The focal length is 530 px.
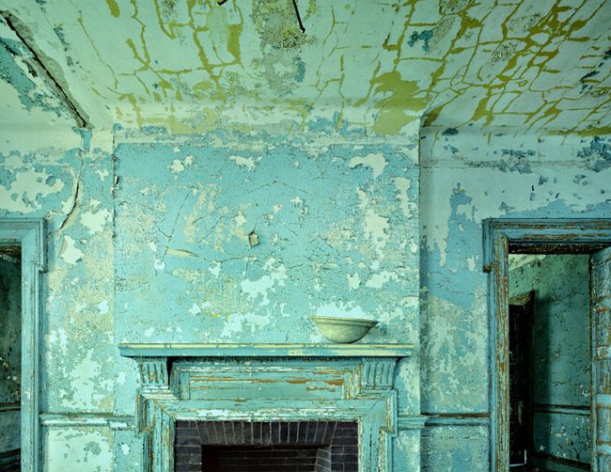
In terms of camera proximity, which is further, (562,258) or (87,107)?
(562,258)

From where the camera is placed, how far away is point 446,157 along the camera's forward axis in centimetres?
408

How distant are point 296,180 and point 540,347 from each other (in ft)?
13.5

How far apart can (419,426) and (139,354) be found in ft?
6.23

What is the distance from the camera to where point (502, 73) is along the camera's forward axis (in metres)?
3.34

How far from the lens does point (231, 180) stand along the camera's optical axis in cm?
365

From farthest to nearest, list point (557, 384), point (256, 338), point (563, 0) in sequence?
point (557, 384), point (256, 338), point (563, 0)

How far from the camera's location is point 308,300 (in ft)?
11.7

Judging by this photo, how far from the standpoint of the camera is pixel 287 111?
3.66 m

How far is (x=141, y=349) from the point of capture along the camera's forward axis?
3231 millimetres

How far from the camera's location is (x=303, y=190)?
3.67 m

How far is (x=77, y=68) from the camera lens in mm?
3108

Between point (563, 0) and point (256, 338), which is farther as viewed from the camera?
point (256, 338)

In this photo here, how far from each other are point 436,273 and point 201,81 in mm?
2097

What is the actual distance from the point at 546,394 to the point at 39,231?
5438 millimetres

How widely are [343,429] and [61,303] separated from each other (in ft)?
7.26

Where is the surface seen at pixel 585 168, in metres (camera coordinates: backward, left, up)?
(-4.15, -2.08, 0.49)

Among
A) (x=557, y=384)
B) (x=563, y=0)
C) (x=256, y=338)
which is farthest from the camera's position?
(x=557, y=384)

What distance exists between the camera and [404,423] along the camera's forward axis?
11.6 feet

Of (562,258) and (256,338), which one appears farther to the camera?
(562,258)

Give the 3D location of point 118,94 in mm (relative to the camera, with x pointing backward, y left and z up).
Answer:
(-3384, 1180, 886)

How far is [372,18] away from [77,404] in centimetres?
319

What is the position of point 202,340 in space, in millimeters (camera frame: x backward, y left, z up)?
(-3477, 687, -700)
